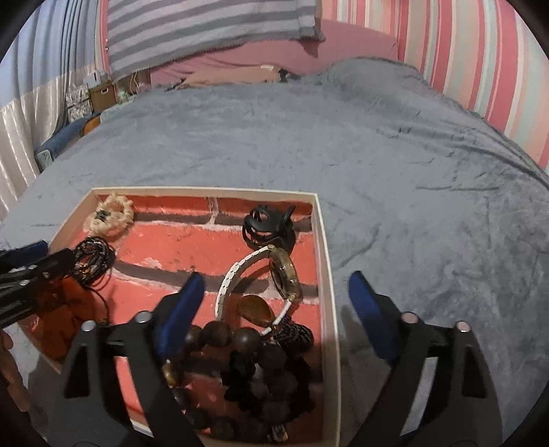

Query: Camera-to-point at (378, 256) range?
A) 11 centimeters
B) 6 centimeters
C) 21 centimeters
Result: C
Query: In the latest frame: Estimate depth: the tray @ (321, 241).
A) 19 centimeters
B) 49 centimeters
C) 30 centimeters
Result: A
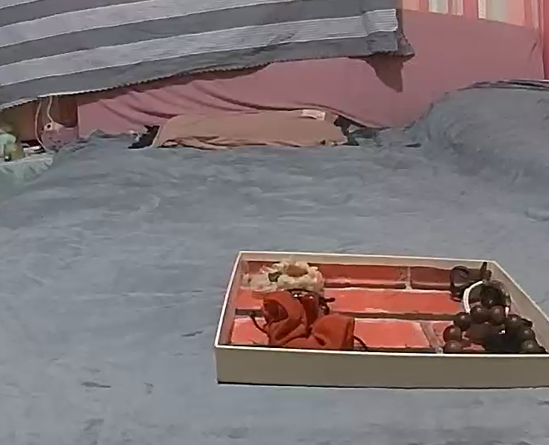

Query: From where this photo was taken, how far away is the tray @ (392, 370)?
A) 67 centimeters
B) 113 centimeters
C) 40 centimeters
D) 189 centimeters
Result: C
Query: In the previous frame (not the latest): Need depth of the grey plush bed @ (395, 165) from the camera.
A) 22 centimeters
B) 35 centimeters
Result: B
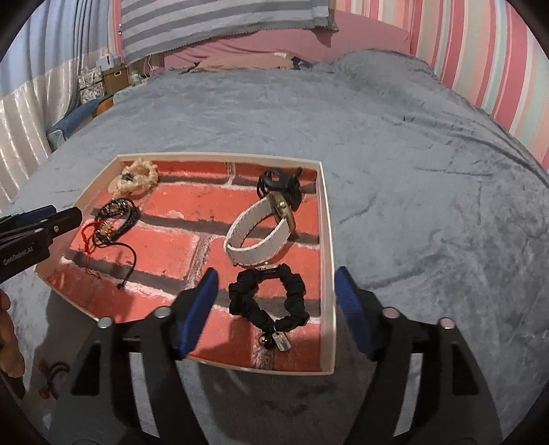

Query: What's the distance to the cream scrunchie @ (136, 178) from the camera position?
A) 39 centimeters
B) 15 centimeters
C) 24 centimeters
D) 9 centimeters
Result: C
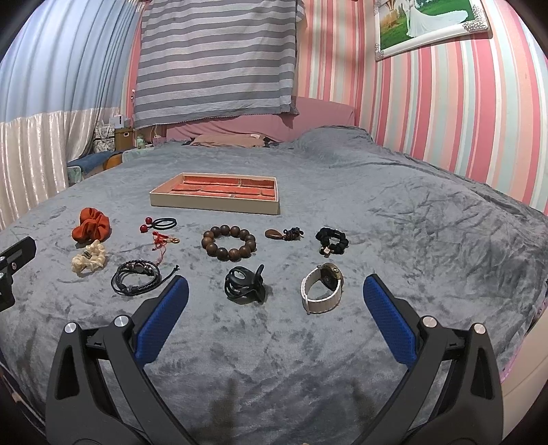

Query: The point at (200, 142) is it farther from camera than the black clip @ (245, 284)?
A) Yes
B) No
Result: A
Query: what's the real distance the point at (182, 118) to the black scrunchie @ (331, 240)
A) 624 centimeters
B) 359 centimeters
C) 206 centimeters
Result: C
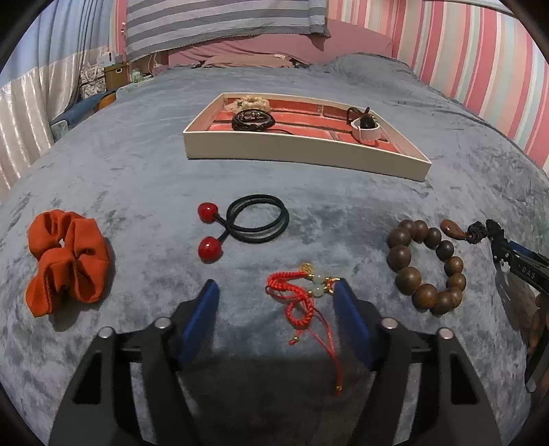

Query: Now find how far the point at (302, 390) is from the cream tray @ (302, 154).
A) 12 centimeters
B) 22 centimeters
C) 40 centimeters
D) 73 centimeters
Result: B
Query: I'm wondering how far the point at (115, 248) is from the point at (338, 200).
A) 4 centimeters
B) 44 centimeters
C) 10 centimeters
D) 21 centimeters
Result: D
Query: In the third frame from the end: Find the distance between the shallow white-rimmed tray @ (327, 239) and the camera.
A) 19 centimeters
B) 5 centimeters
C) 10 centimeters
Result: A
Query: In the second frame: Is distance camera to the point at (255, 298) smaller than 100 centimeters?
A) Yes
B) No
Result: A
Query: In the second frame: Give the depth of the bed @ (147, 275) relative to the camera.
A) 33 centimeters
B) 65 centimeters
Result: B
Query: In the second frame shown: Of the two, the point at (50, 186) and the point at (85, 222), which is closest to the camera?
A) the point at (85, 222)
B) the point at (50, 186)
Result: A
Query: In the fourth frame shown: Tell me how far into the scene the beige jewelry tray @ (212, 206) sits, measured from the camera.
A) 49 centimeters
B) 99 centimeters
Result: A
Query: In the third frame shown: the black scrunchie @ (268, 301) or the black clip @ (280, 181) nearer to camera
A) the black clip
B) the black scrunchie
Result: B
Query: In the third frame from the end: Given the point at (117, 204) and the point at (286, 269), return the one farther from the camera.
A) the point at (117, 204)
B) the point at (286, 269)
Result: A
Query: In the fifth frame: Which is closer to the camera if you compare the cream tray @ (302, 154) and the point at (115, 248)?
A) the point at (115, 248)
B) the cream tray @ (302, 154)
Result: A
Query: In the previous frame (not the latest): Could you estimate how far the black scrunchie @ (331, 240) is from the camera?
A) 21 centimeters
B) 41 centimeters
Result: B
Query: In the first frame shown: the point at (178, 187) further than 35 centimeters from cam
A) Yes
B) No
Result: B
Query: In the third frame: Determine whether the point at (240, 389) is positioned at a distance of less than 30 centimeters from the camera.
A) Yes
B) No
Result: A
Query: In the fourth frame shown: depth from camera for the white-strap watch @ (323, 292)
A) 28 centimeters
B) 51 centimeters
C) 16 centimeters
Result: A
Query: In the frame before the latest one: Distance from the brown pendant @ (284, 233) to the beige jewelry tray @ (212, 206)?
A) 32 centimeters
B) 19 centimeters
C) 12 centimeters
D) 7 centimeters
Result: B
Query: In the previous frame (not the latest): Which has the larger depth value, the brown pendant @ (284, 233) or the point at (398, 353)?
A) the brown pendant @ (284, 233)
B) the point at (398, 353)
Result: A
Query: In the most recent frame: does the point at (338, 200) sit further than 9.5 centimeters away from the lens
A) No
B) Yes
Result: B
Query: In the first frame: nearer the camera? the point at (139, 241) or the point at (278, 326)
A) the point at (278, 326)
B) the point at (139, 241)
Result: A
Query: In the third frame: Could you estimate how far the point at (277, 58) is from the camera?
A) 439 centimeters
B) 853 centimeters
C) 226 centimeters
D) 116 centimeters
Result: D
